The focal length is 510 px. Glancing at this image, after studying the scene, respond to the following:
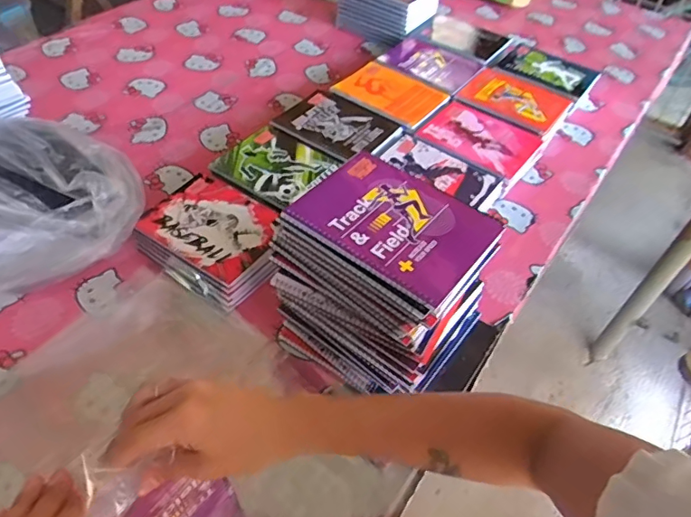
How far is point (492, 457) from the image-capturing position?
0.409 meters

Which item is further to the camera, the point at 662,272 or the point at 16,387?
the point at 662,272

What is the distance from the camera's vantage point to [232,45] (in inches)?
50.42

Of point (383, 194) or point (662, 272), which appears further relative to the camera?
point (662, 272)

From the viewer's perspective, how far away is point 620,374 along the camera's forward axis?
1954 mm

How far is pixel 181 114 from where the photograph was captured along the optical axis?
1056 millimetres

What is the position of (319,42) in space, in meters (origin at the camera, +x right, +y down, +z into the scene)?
(-0.065, -0.542, 1.292)

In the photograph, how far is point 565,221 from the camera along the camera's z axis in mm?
957

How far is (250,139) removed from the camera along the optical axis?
0.917 meters

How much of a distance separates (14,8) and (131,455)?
2377 millimetres

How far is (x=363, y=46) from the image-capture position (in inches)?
51.70

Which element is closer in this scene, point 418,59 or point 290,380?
point 290,380

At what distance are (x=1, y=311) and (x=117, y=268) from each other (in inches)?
6.28

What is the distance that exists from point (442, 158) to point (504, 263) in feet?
0.748

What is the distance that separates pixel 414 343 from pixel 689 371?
5.198ft

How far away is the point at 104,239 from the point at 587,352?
6.070 ft

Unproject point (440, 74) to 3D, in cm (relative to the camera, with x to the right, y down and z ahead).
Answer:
(21.2, -41.3, 115.5)

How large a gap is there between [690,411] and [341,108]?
67.06 inches

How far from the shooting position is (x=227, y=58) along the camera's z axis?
48.71 inches

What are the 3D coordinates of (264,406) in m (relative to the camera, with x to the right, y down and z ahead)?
(-0.060, 0.110, 0.384)

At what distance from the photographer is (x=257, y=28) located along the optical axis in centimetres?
134.4

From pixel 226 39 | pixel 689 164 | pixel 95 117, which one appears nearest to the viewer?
pixel 95 117

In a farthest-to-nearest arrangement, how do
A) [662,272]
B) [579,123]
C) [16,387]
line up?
[662,272], [579,123], [16,387]
